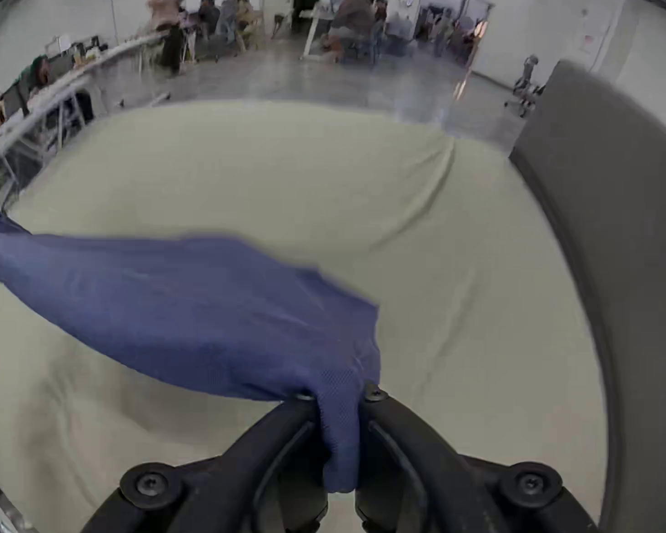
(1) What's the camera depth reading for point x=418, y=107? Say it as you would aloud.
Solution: eight feet
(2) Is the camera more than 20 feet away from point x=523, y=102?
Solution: nope
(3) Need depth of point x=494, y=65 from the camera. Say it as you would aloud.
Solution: fourteen feet
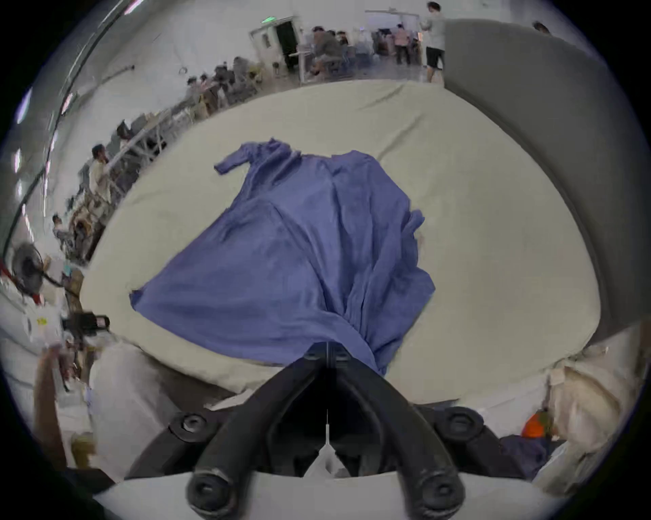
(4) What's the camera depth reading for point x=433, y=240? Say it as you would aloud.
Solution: one foot
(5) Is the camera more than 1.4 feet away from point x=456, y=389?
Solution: nope
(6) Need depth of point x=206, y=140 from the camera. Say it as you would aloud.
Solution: two feet
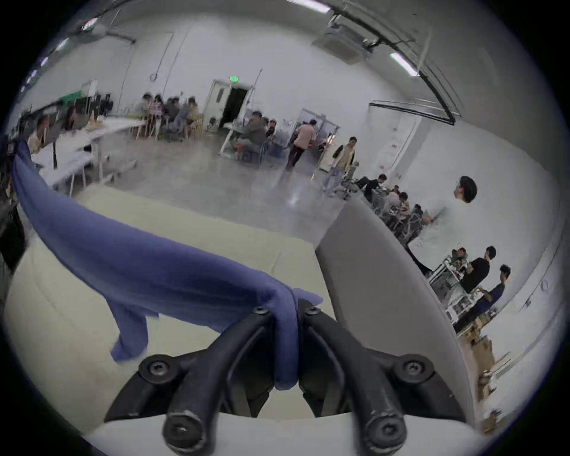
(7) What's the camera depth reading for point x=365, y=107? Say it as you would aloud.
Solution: seventeen feet
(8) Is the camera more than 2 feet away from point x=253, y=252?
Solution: yep
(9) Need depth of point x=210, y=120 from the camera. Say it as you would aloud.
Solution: seventeen feet
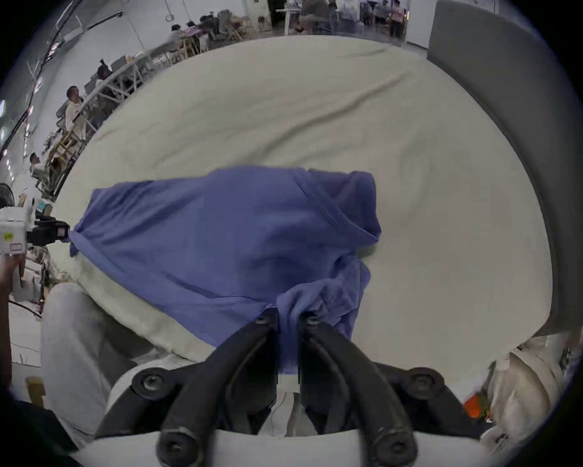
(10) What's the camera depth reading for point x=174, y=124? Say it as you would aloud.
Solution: one foot
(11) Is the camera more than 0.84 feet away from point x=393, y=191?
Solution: nope
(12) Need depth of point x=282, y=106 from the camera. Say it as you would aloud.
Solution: one foot
